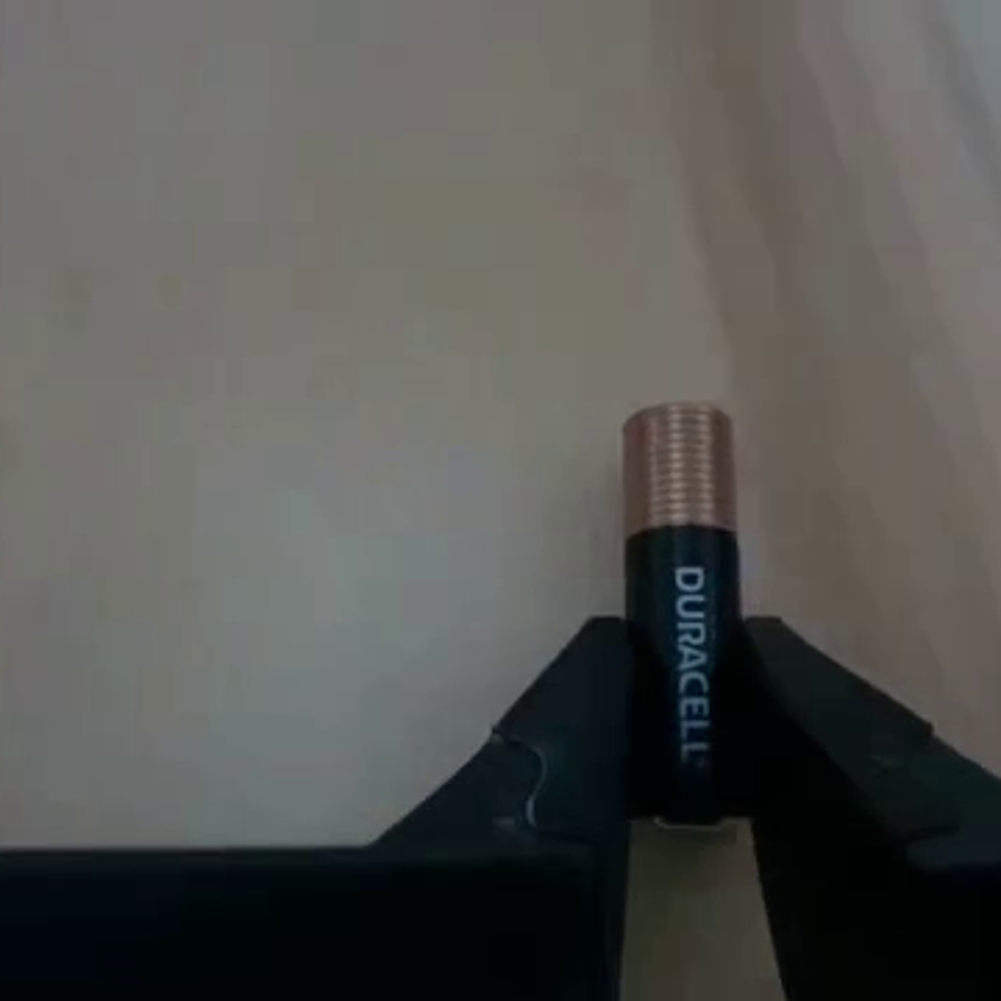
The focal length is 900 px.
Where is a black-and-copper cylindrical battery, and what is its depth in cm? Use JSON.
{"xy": [682, 560], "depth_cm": 9.9}
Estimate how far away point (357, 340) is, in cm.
12.5
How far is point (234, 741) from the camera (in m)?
0.105
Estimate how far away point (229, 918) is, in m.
0.034
